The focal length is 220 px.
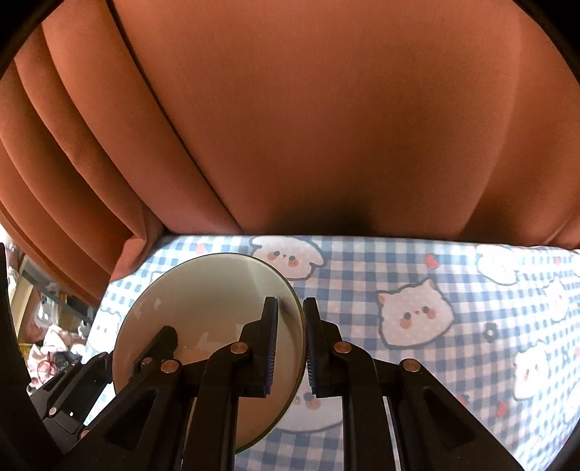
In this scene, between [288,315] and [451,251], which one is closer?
[288,315]

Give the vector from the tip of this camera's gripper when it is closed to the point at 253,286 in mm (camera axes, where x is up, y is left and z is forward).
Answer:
(13, 23, 8)

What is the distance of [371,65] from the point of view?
0.118 meters

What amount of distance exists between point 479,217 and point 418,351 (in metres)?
0.205

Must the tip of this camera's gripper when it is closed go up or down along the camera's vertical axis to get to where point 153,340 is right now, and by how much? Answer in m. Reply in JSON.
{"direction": "down", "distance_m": 0.025}

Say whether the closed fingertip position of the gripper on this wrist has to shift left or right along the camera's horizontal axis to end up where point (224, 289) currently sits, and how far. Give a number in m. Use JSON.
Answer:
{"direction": "left", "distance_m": 0.045}

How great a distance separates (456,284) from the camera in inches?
9.16

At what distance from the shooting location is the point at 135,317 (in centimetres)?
12.2

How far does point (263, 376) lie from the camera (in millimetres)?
66

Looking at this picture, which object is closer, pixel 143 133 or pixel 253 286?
pixel 253 286

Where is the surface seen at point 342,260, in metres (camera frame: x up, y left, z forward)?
(-0.016, -0.071, 0.285)

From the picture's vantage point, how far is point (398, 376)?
62mm

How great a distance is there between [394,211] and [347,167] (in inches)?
3.70

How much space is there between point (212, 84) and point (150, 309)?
186 mm

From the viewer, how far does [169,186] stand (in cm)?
23.7

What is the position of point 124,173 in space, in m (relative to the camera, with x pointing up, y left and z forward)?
(0.092, 0.199, 0.208)

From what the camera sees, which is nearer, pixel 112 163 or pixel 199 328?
pixel 199 328

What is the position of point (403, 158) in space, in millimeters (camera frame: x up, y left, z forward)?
(91, -115, 190)

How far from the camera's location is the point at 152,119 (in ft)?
0.524

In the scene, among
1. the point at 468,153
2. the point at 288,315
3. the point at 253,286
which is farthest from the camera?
the point at 468,153

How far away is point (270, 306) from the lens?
0.106 m

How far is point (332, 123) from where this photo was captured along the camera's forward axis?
0.564ft

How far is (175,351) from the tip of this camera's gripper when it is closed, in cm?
9.3

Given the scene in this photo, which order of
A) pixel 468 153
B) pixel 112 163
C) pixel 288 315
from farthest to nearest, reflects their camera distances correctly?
pixel 112 163
pixel 468 153
pixel 288 315

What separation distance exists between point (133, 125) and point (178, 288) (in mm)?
170

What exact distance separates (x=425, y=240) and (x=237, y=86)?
294 mm

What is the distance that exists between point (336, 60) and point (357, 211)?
0.600 ft
